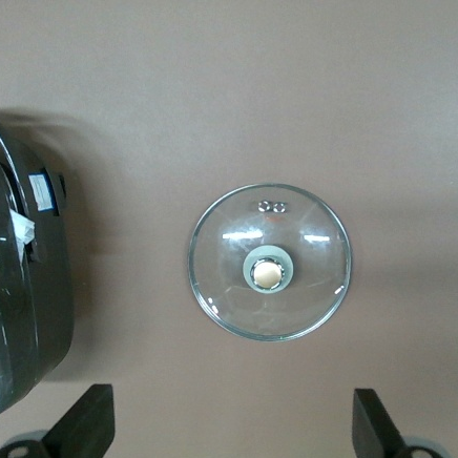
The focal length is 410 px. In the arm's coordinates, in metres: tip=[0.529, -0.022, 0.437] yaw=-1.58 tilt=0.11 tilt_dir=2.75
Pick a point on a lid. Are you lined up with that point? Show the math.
Lid: pixel (271, 256)
Spot straight below the gripper: (264, 242)
Offset right in the image ≈ 0.010 m
Offset up in the image ≈ -0.014 m
Image right, in the arm's axes = (cos(yaw), sin(yaw)) = (cos(-1.58), sin(-1.58)) = (-0.009, -1.000)
Image up, in the arm's axes = (-sin(yaw), cos(yaw)) = (1.000, -0.009)
Move = offset right × image right + offset up × image up = 0.010 × (-0.009, -1.000) + (-0.014) × (1.000, -0.009) = (-0.014, -0.010) m
Goal = tip + move = (0.529, -0.022) + (-0.014, -0.010) = (0.515, -0.032) m
Length of the move = √((-0.014)² + (-0.010)²) = 0.017 m
Lined up (within 0.02 m)? 0.017 < 0.02, so yes
